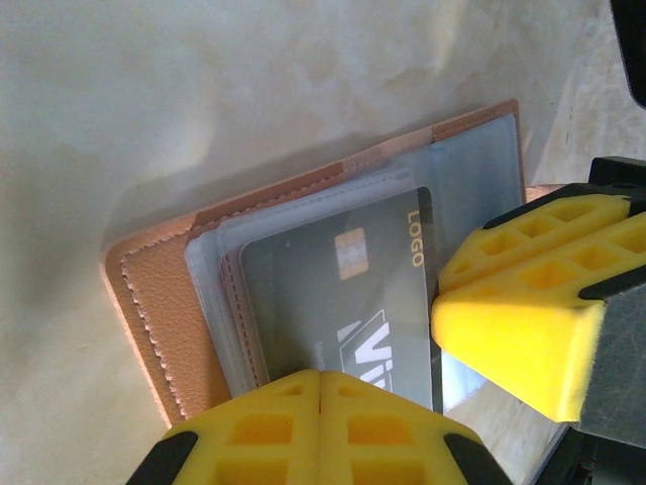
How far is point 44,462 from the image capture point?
0.069m

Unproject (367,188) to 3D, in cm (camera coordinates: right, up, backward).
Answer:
(1.3, 1.4, -9.7)

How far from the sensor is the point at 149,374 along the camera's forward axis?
0.252ft

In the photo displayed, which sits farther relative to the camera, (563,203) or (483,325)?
(563,203)

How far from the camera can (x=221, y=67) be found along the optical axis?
0.081 meters

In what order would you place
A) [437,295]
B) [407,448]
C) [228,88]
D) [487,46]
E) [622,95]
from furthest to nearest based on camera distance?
[622,95] > [487,46] > [437,295] > [228,88] > [407,448]

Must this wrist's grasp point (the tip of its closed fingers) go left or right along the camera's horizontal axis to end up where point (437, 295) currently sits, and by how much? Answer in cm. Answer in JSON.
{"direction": "right", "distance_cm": 3.5}

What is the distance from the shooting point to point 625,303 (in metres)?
0.084

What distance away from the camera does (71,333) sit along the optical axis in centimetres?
6.9

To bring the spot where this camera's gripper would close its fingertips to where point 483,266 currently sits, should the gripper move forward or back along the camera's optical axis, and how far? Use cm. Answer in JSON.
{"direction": "forward", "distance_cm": 2.0}

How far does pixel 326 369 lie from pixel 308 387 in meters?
0.015

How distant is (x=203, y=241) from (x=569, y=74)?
0.230 metres

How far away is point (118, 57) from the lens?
0.068m

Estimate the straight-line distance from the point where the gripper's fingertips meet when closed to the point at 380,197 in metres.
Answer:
0.049

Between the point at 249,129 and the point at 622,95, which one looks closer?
the point at 249,129

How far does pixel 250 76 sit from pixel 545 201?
0.103 m

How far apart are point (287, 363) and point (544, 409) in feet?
0.211

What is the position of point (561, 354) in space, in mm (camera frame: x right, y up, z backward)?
(56, -25, -89)

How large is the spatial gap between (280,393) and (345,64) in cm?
8.2

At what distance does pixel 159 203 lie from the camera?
76 mm

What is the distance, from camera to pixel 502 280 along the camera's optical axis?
0.105 metres

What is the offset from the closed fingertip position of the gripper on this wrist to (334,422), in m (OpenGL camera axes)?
(0.002, 0.004, 0.026)

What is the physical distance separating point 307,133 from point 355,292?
41mm

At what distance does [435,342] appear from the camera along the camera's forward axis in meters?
0.118

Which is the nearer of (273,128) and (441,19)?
(273,128)

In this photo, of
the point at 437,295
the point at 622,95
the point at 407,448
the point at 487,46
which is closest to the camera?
the point at 407,448

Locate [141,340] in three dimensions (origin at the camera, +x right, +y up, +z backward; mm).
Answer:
(-33, -18, -75)
